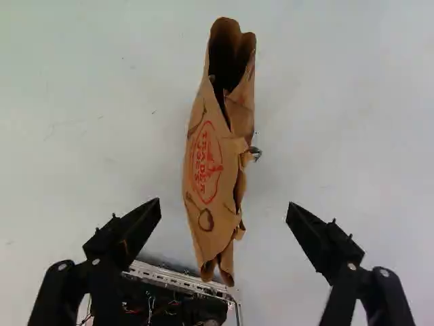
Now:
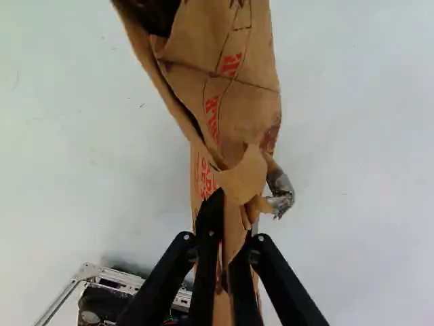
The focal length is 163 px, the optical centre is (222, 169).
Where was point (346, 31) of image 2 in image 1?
[319, 53]
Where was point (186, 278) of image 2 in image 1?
[188, 266]
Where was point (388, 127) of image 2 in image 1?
[359, 130]
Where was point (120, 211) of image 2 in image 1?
[131, 204]
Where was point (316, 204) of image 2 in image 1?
[301, 196]
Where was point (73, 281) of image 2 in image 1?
hidden
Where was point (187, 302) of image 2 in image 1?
[189, 285]
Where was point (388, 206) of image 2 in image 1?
[364, 199]
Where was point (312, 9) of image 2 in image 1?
[292, 36]
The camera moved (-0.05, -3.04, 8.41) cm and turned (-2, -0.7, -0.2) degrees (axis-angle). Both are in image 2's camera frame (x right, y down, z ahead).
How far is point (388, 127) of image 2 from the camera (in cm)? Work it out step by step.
Same point in image 1: (359, 130)
Lens distortion: too large to triangulate
Estimated depth ≈ 45.9 cm
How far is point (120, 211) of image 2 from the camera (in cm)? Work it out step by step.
Same point in image 1: (131, 204)
Lens distortion: small
With the camera's turn undone = (131, 204) rotated by (2, 0.7, 0.2) degrees = (134, 198)
Parallax in x = 134 - 120 = 14 px
Pixels from centre = 134 - 222 = -88 px
Depth = (focal length × move right - pixels from centre × move ahead) / parallax = (163 × (-0.05) - (-88) × 8.41) / 14 = (-8.15 - (-740.08)) / 14 = 731.93 / 14 = 52.3 cm
